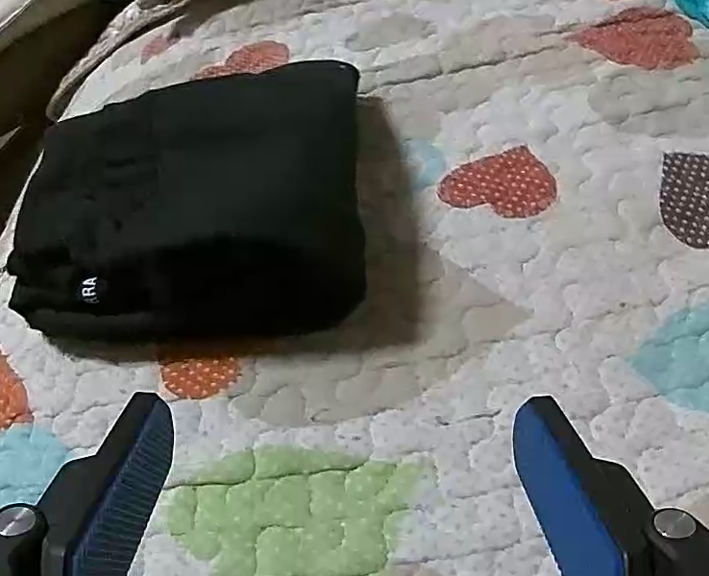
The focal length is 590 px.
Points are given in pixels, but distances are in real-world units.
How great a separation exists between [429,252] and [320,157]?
0.075 meters

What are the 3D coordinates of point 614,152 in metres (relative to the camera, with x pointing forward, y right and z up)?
(0.311, 0.150, 0.076)

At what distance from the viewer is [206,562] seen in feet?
0.668

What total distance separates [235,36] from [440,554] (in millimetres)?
467

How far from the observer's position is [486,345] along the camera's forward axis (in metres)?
0.250

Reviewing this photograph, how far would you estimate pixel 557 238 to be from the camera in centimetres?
28.2

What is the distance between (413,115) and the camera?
37.4cm

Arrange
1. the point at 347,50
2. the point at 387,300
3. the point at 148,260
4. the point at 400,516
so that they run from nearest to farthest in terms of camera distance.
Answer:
1. the point at 400,516
2. the point at 148,260
3. the point at 387,300
4. the point at 347,50

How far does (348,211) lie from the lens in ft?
0.838

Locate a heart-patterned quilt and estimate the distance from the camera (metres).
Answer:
(543,276), 0.268 metres

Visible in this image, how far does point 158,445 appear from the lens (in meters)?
0.109

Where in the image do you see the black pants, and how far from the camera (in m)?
(207, 209), 0.250 m

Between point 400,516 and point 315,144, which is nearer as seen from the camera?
point 400,516

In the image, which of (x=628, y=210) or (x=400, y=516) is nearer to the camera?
(x=400, y=516)

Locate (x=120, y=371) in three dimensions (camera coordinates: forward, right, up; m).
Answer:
(0.277, -0.116, -0.043)

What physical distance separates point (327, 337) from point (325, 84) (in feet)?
0.454

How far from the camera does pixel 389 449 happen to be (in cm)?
22.5

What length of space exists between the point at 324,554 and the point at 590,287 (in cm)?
16.3

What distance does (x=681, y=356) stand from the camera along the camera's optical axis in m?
0.221
